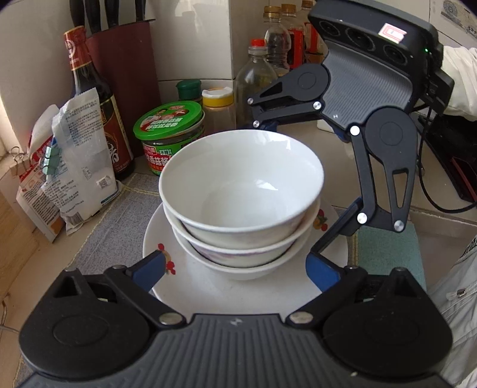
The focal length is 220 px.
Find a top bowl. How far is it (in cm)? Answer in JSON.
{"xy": [242, 189], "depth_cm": 17.8}
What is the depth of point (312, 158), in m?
0.143
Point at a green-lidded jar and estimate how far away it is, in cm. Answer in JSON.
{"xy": [171, 126], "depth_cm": 26.5}
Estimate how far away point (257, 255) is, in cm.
12.1
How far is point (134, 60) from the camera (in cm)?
26.6
